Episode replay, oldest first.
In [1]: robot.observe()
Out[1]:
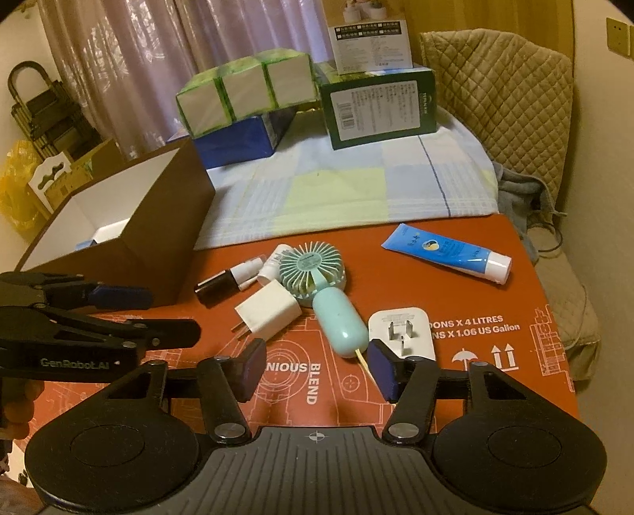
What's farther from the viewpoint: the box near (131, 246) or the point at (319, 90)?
the point at (319, 90)
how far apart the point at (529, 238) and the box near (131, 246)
872 millimeters
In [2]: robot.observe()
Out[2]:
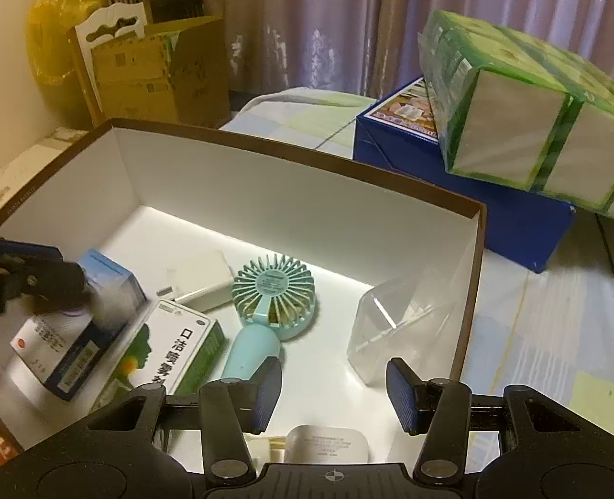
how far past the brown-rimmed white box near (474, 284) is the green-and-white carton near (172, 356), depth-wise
64 millimeters
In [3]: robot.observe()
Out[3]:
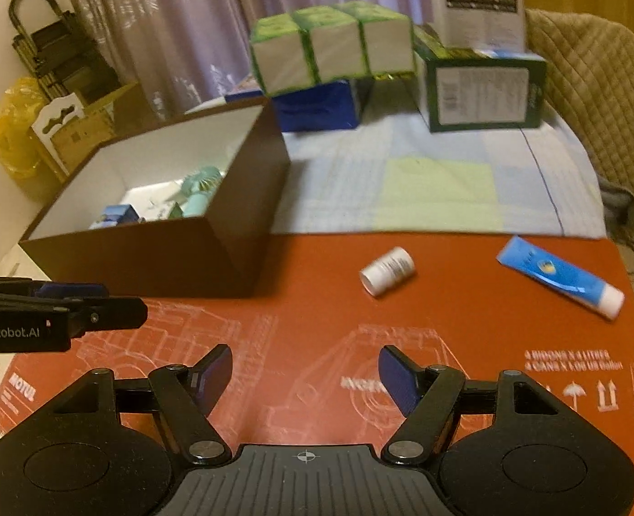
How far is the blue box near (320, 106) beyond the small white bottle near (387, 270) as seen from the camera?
211 millimeters
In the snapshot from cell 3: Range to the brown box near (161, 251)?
305 millimeters
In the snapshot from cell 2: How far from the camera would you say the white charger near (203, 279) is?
280 millimeters
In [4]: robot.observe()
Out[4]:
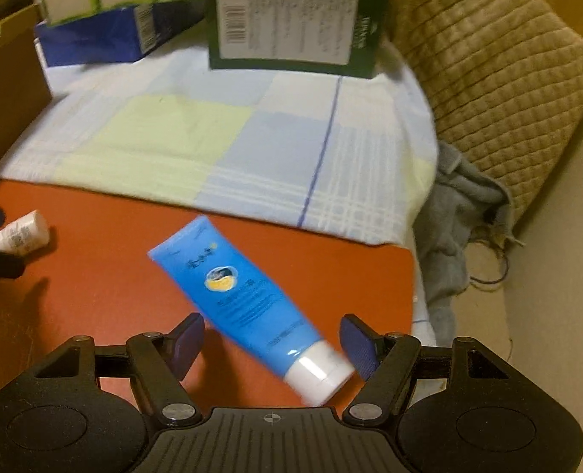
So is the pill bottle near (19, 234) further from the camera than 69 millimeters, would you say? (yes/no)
yes
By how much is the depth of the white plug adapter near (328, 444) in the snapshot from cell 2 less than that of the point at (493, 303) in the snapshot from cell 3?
100 millimeters
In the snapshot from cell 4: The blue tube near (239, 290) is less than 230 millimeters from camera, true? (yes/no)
yes
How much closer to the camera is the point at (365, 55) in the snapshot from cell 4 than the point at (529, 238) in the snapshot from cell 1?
326 millimeters
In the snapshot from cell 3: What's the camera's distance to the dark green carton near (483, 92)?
423 millimeters
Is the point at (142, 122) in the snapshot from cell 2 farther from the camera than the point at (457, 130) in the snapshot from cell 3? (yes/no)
no
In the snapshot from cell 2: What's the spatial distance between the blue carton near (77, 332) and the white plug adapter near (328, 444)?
202 millimeters
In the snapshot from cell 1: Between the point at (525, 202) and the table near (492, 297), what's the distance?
594 millimeters
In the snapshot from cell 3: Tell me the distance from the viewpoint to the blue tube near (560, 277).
270 millimeters
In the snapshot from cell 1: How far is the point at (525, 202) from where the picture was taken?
640 millimeters
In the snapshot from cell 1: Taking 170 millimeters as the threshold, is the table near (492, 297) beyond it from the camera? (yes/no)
yes
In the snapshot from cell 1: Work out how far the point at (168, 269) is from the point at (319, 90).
360 millimeters
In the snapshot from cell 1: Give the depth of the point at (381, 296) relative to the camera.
285 millimeters
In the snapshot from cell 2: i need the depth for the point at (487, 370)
244 millimeters
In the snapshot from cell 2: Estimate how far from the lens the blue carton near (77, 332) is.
230 millimeters
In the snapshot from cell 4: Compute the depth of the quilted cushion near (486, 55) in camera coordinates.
390 millimeters
